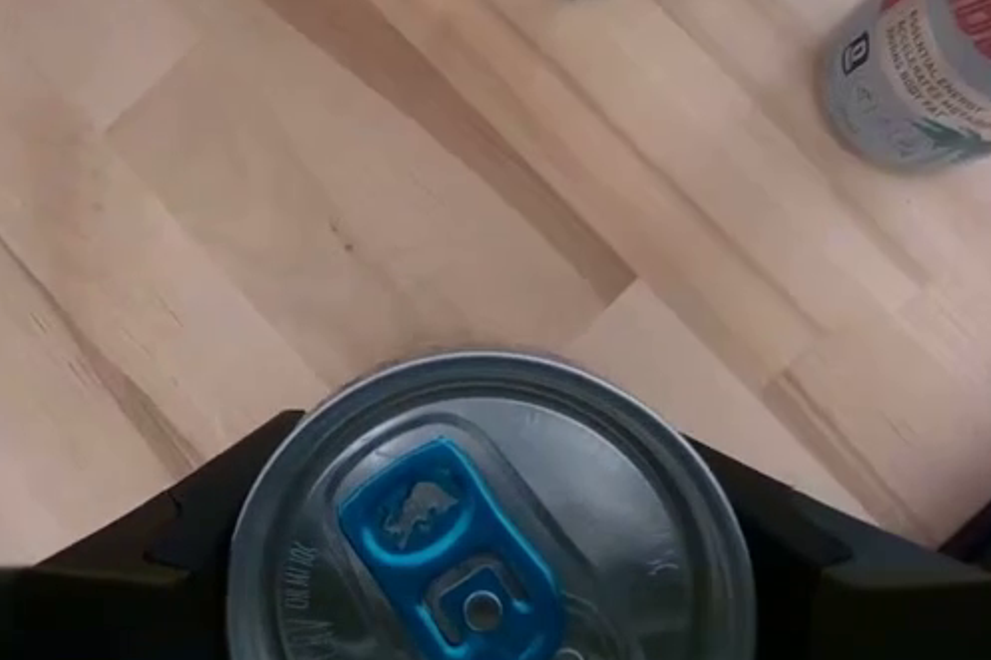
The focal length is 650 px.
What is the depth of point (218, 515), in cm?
6.9
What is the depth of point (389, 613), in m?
0.067
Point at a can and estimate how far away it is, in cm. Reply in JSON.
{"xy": [489, 529], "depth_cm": 6.7}
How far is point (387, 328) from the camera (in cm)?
20.1
